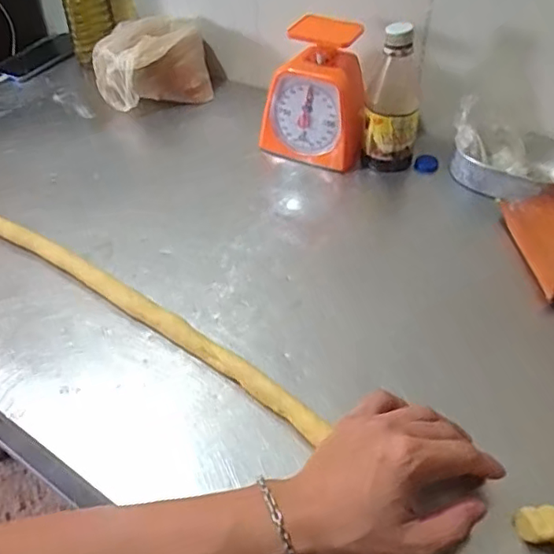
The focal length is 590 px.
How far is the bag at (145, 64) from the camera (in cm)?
91.1
